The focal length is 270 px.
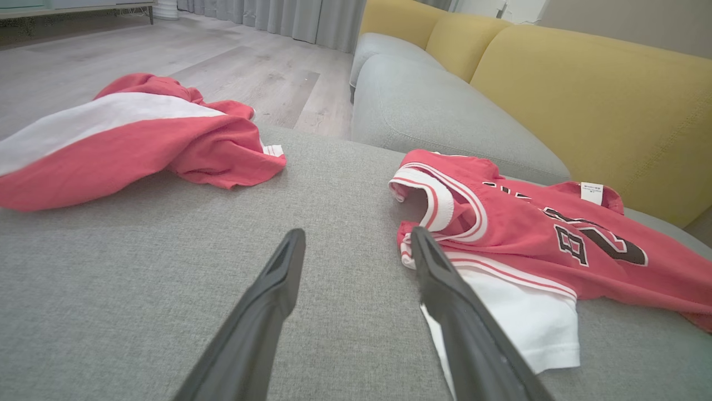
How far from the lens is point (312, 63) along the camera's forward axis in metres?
2.388

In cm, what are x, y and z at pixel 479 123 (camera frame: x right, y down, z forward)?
(33.7, -24.2, 73.5)

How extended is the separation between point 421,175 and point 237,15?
3.874 m

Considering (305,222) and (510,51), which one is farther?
(510,51)

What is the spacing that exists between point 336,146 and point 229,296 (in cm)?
27.4

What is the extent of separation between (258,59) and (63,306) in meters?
2.376

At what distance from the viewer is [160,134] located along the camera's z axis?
0.211 meters

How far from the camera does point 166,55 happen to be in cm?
166.2

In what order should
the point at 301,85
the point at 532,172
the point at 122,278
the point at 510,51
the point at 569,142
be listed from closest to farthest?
the point at 122,278 < the point at 532,172 < the point at 569,142 < the point at 510,51 < the point at 301,85

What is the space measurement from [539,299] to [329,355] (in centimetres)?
17.5

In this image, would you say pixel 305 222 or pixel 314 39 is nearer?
pixel 305 222

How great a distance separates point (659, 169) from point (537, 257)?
0.667 metres

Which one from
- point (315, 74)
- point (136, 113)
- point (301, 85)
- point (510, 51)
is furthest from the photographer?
point (315, 74)

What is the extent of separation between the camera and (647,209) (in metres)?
0.647

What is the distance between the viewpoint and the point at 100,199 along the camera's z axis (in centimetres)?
21.6

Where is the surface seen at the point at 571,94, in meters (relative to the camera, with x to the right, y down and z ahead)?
(0.677, -0.371, 0.827)

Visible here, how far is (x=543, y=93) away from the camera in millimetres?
949

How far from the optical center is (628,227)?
303 millimetres

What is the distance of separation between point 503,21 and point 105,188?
1.901m

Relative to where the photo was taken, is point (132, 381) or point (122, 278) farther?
point (122, 278)

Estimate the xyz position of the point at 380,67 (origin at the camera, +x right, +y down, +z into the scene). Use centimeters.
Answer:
(10.3, -62.0, 114.9)

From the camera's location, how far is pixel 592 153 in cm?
72.0

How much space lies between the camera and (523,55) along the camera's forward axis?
111.1 cm
